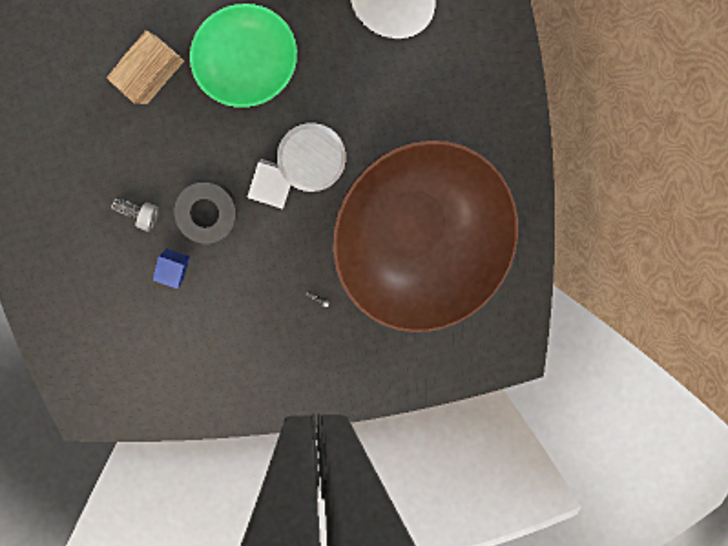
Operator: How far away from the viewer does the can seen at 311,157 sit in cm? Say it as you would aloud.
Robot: Thirty centimetres
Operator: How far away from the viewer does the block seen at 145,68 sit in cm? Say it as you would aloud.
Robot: Thirty-three centimetres
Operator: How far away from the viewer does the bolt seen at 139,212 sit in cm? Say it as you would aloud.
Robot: Thirty-nine centimetres
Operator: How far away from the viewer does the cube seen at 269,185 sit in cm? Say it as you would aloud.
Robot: Forty centimetres
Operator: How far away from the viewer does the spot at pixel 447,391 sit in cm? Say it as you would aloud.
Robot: Fifty-seven centimetres
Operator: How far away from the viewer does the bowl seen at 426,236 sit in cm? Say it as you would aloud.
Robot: Forty-eight centimetres
